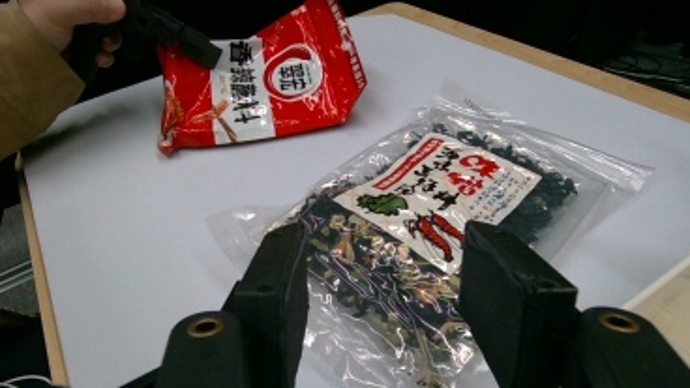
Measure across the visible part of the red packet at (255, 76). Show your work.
Physical size ≈ 19.4 cm
Endpoints: (165, 96), (357, 55)
Size in the image = √((357 - 165)² + (96 - 55)²) = 196 px
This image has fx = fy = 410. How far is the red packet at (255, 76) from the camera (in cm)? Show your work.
Depth = focal length · physical size / size in the image = 410 · 19.4 / 196 = 40.6 cm
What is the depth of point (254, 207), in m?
0.32
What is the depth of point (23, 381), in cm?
31.8
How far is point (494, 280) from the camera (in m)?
0.08
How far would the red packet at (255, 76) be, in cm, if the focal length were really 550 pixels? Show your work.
Depth = focal length · physical size / size in the image = 550 · 19.4 / 196 = 54.4 cm
